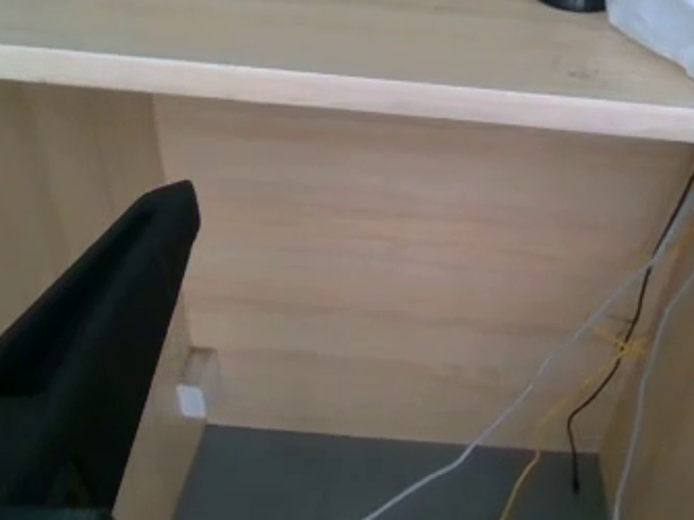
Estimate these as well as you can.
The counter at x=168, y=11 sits fifteen inches from the camera.
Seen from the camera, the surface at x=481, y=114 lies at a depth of thirteen inches.
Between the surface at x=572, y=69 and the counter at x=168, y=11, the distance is nine inches.
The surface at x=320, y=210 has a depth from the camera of thirty-five inches.
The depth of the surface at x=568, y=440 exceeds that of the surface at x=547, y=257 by eight inches.
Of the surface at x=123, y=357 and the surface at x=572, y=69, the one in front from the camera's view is the surface at x=123, y=357.
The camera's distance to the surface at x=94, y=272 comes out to four inches.
